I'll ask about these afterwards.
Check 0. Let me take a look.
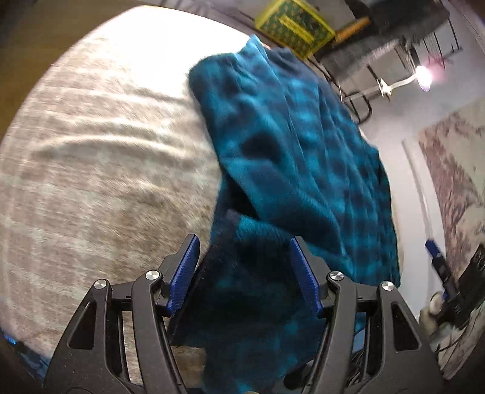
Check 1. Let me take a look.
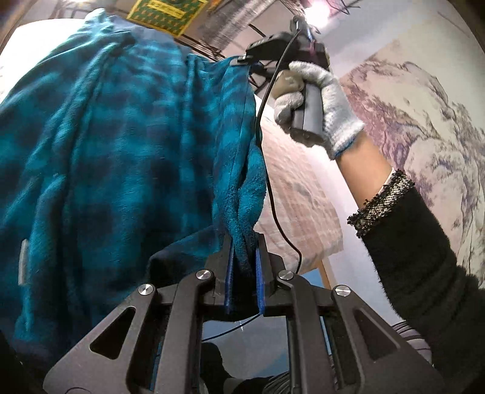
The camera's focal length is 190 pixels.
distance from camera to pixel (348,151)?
166 millimeters
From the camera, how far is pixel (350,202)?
1035 millimeters
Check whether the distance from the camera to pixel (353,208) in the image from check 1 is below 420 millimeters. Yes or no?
No
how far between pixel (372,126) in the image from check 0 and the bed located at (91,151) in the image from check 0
1671 millimeters
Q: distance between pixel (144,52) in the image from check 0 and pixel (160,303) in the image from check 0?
288 millimeters
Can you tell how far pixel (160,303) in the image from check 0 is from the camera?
61 millimeters
